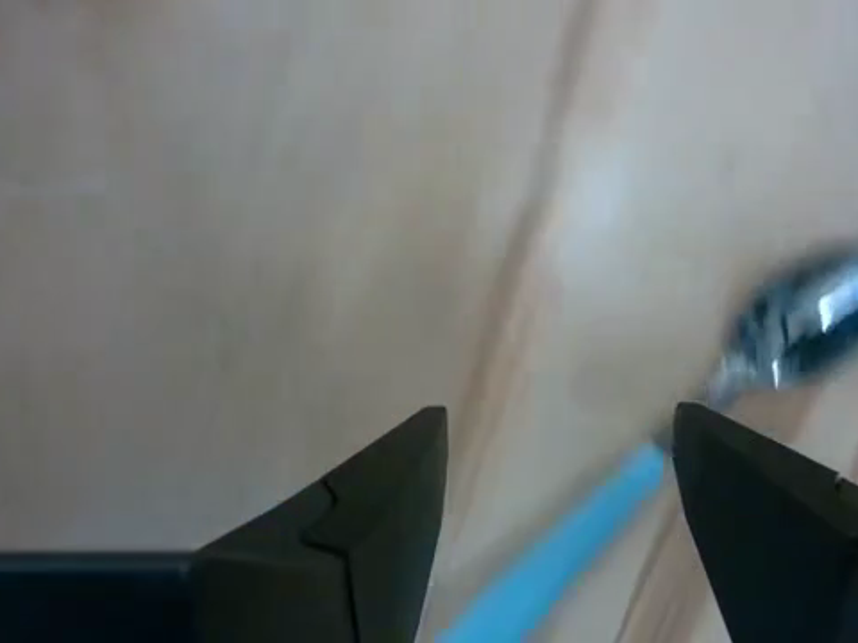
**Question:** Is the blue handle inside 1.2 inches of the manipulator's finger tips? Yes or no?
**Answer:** no

